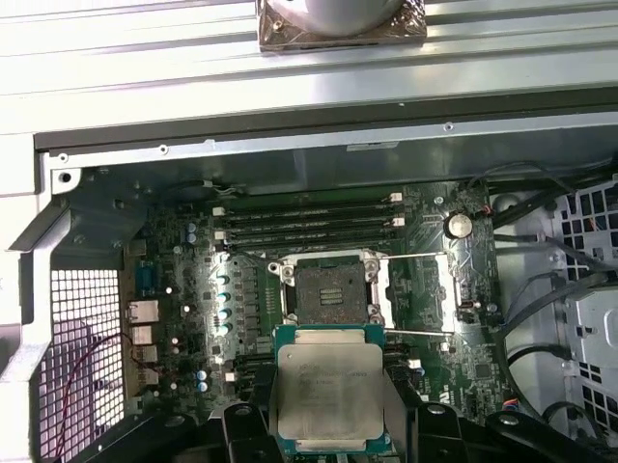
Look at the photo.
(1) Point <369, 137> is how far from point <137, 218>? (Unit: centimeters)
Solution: 18.0
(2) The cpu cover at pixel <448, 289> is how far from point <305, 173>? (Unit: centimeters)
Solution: 15.7
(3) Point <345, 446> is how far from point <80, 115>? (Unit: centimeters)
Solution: 19.8
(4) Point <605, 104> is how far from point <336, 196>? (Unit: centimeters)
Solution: 19.1
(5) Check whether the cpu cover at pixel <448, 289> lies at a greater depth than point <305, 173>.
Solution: yes
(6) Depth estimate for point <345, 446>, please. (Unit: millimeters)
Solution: 154
